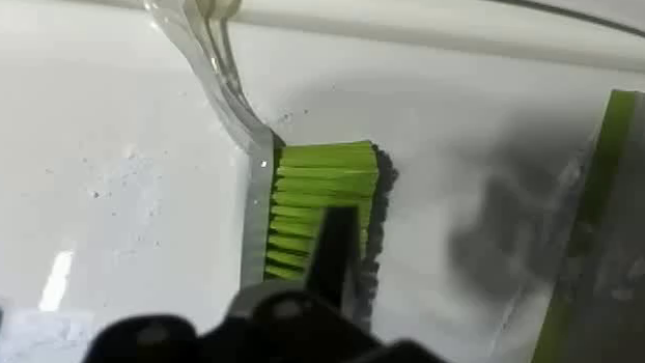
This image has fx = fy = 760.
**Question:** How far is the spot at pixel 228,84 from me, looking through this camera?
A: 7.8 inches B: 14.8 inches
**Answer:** B

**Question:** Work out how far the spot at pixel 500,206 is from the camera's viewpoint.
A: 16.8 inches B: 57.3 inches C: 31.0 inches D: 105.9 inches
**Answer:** A

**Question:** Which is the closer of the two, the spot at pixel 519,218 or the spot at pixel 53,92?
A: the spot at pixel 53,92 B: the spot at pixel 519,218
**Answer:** A

